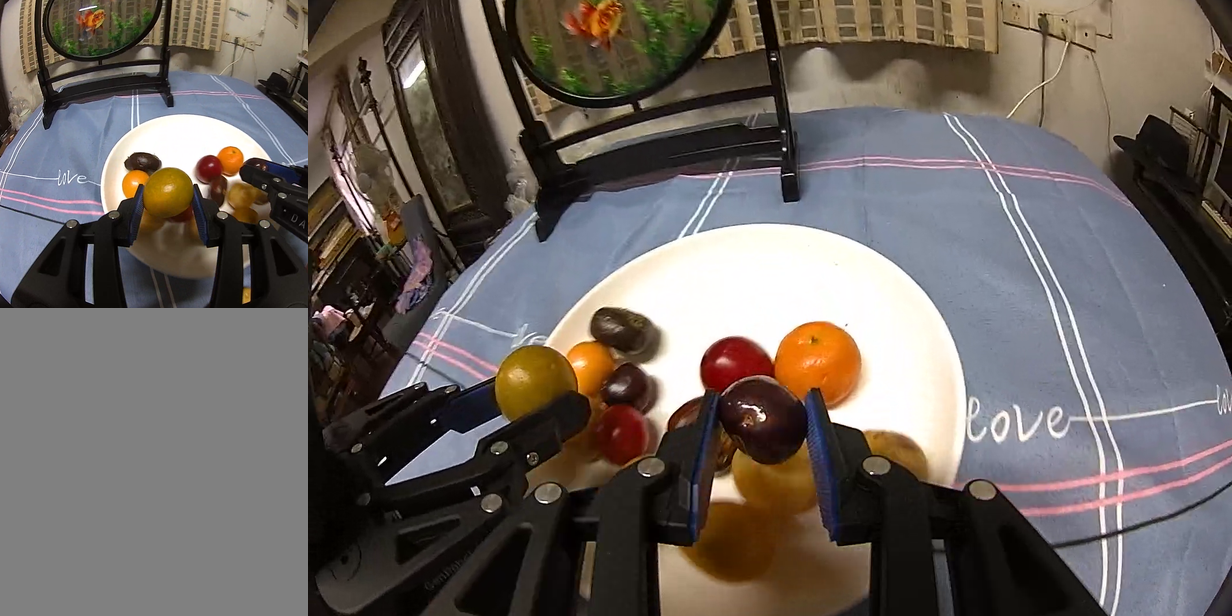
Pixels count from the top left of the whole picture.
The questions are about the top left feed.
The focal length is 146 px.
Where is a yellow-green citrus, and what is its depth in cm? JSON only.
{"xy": [167, 192], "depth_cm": 9.4}
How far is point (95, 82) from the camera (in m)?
0.325
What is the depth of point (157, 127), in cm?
24.6
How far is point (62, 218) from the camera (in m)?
0.144
